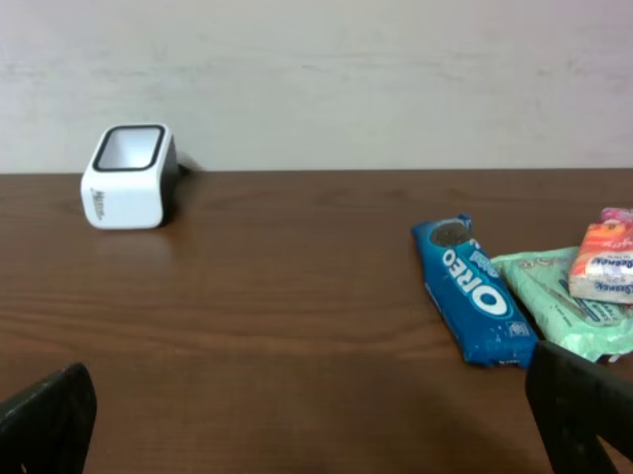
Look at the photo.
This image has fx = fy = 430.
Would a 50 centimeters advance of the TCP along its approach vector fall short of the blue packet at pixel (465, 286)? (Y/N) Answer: N
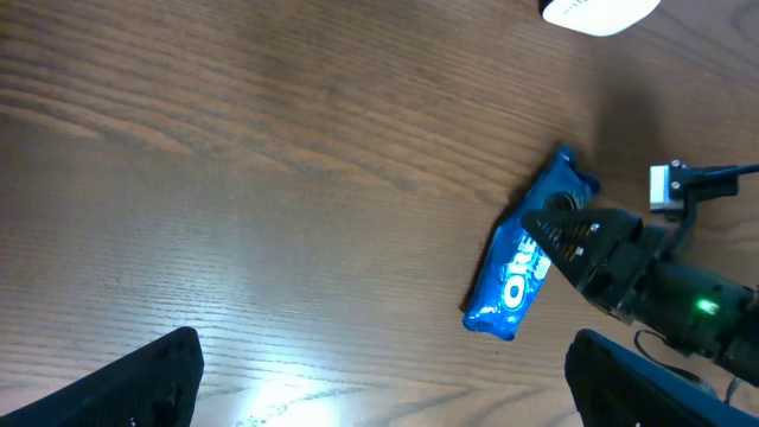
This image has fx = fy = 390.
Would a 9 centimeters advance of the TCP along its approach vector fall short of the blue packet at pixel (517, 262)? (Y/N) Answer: Y
